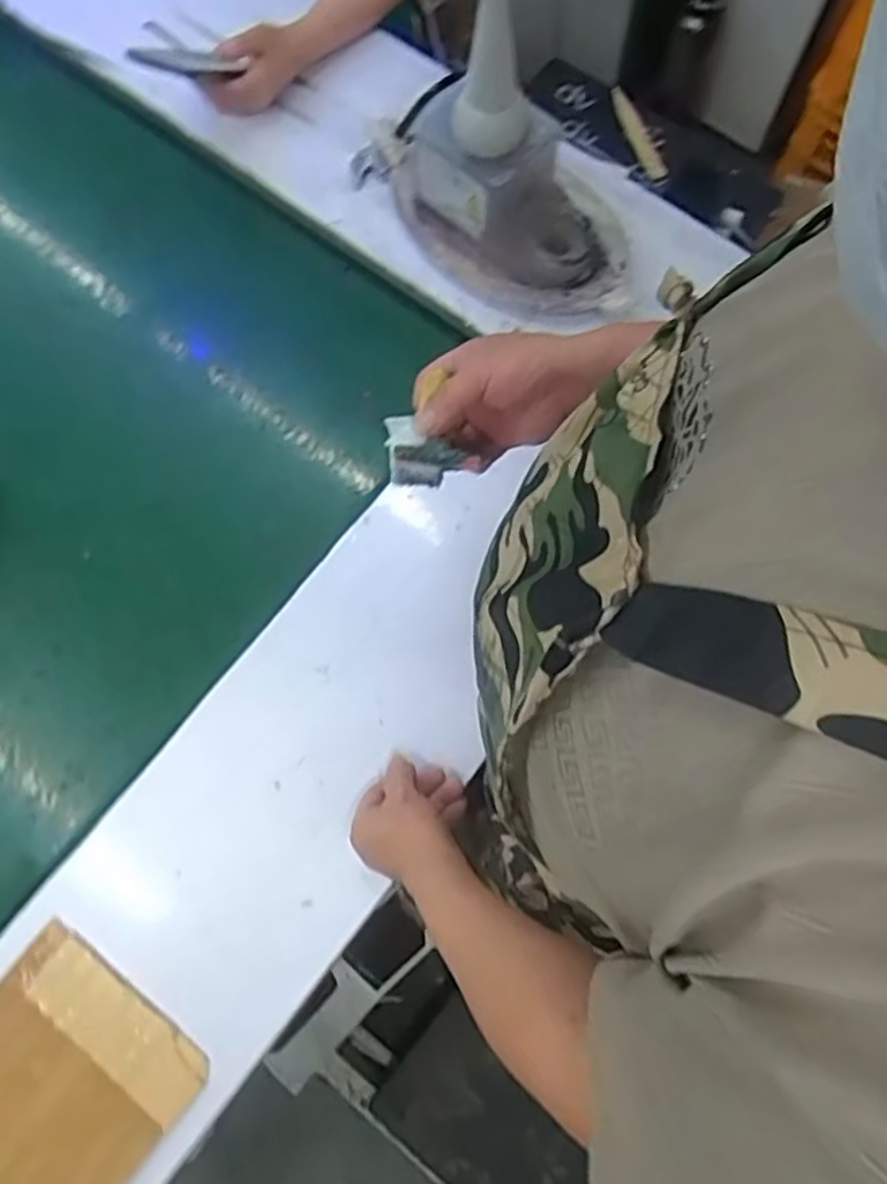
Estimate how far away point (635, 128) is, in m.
1.023
